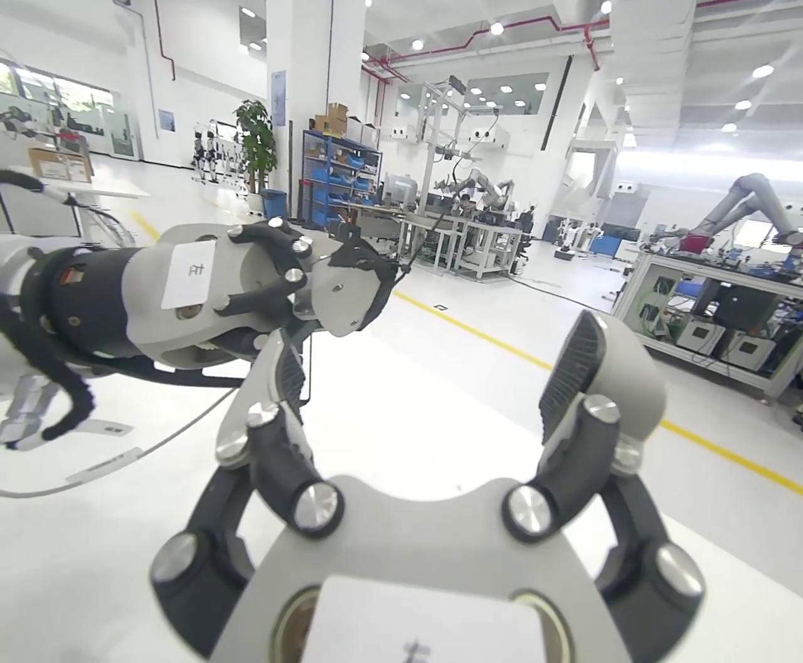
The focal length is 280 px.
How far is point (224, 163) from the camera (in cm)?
503.0
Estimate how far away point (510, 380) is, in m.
1.856
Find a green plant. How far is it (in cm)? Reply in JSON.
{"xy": [255, 123], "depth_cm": 434.6}
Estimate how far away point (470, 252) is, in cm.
410.7
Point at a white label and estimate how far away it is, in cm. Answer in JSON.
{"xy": [191, 261], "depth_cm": 13.9}
